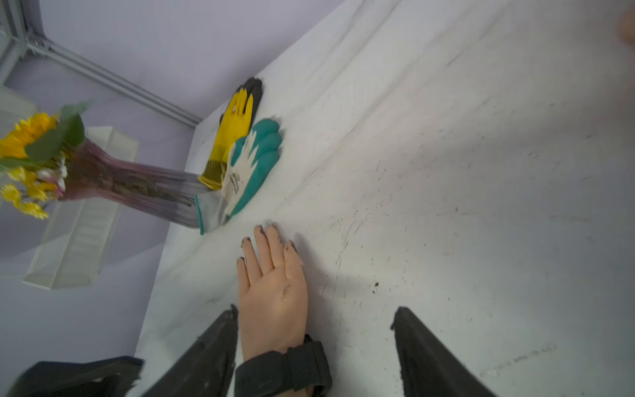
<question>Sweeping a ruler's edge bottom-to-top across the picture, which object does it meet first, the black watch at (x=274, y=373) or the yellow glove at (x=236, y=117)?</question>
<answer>The black watch.</answer>
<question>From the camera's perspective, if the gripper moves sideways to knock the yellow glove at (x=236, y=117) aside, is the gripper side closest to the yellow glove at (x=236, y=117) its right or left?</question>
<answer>Left.</answer>
